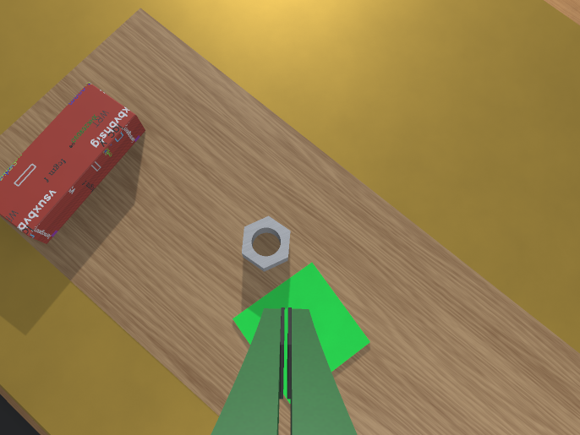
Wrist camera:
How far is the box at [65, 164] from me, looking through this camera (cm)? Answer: 39.6 cm
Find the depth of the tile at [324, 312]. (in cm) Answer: 40.3 cm
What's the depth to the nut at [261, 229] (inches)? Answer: 15.9 in
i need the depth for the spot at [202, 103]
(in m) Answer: 0.449 m
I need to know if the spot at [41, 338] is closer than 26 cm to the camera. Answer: no
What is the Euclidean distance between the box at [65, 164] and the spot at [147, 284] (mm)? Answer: 119 mm
